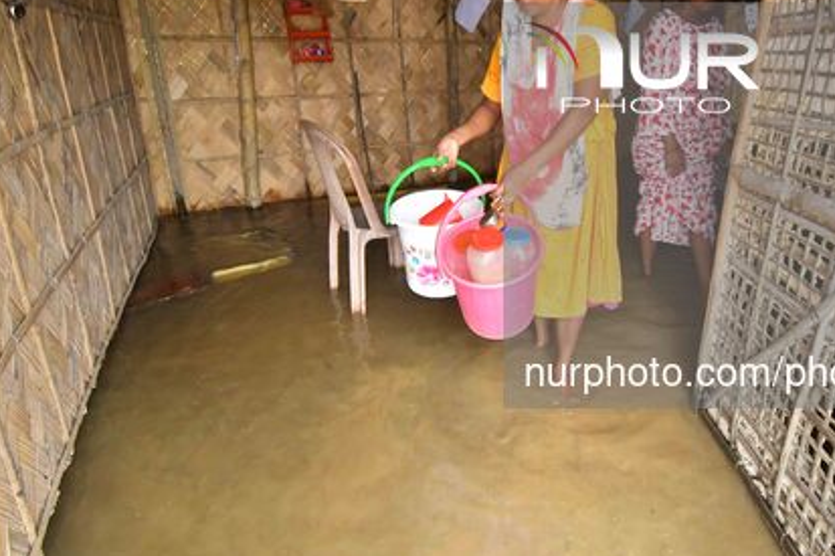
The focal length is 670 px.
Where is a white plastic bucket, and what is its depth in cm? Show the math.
Pixel: (425, 239)
Endpoints: (423, 296), (427, 191)
Size in the image = sqrt((427 - 423)^2 + (296 - 191)^2) = 105 px
True size: about 37.3 cm
Depth = focal length * true size / size in the image = 670 * 37.3 / 105 = 238.0 cm
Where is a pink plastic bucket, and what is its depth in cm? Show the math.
Pixel: (498, 298)
Endpoints: (459, 199), (512, 336)
Size in the image = sqrt((512 - 459)^2 + (336 - 199)^2) = 147 px
True size: about 42.2 cm
Depth = focal length * true size / size in the image = 670 * 42.2 / 147 = 192.3 cm
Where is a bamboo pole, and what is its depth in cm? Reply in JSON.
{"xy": [751, 100], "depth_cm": 180.1}
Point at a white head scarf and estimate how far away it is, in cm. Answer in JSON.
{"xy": [557, 65], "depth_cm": 191.5}
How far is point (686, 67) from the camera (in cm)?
256.3
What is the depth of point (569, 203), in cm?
201.8
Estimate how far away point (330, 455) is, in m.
1.943
